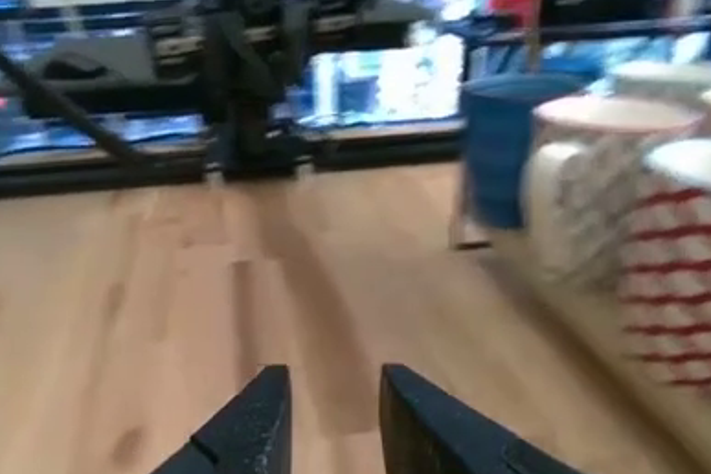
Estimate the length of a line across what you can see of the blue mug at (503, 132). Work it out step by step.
Actual size ≈ 11.5 cm
Edges: (468, 212), (529, 74)
Apparent size = √((529 - 468)² + (212 - 74)²) = 151 px
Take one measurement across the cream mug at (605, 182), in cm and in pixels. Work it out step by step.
Actual size ≈ 11.7 cm
Edges: (588, 285), (620, 98)
Apparent size = √((620 - 588)² + (285 - 98)²) = 190 px
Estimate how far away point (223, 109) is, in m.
0.710
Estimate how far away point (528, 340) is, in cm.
41.0
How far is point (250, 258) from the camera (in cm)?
54.2
